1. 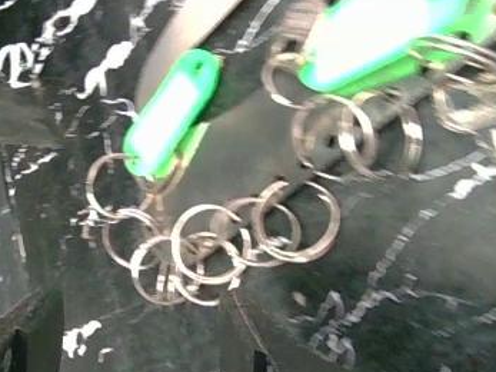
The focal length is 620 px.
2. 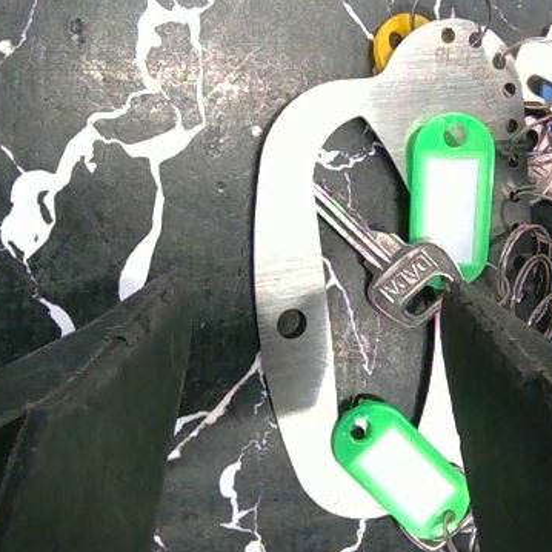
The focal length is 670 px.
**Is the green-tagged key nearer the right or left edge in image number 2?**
Right.

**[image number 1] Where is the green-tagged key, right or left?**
Left.

